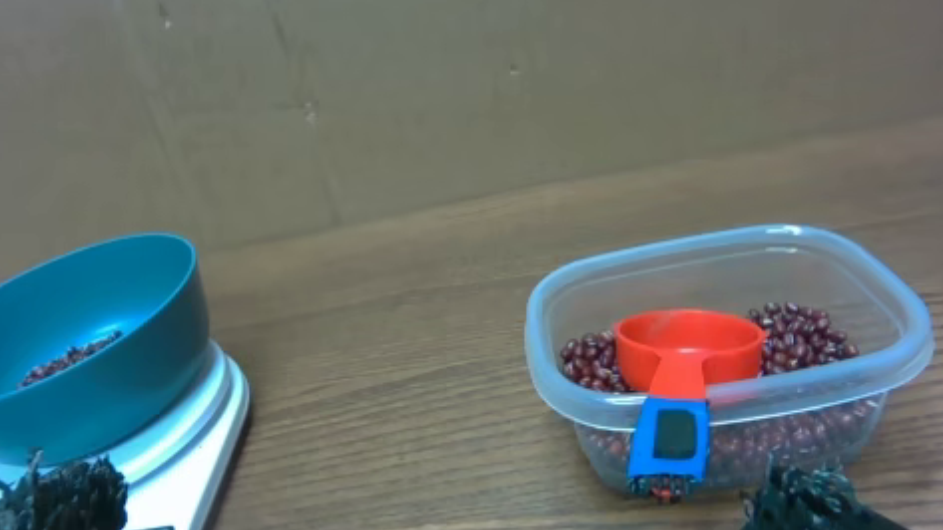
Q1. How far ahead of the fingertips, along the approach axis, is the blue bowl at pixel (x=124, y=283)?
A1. ~32.5cm

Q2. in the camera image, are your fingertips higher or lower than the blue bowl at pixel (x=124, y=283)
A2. lower

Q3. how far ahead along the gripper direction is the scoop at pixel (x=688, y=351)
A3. ~16.5cm

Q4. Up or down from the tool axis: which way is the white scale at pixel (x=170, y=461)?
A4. down

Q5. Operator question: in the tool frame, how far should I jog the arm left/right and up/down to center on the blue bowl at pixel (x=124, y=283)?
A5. 22.1cm left, 12.9cm down

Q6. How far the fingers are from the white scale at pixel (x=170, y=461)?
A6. ~30.3cm

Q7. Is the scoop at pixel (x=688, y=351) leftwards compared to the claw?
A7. no

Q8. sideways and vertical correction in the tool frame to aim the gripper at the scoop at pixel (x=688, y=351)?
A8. 10.5cm right, 8.0cm down

